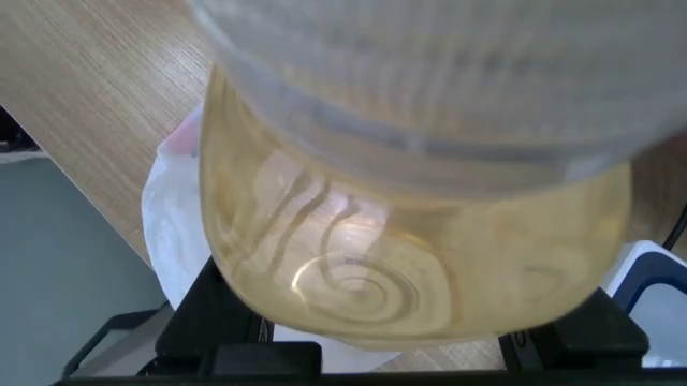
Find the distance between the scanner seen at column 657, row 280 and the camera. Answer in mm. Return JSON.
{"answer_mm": 169}
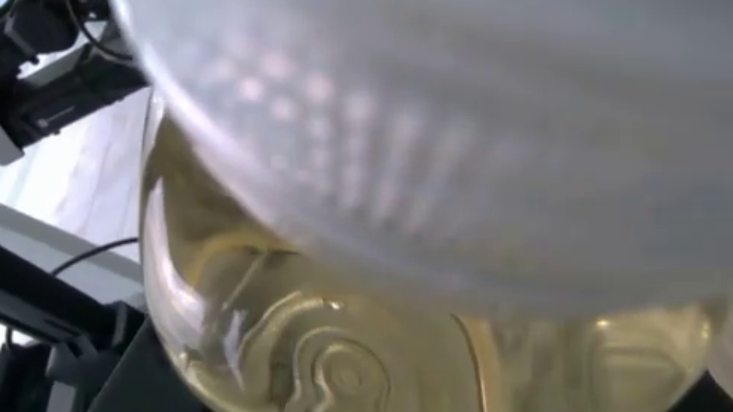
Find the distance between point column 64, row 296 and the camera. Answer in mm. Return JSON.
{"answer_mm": 296}
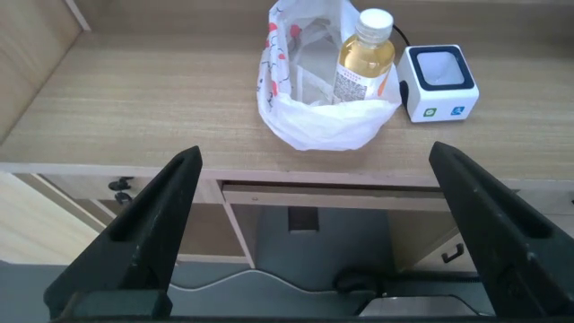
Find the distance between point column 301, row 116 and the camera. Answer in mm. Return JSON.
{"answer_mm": 367}
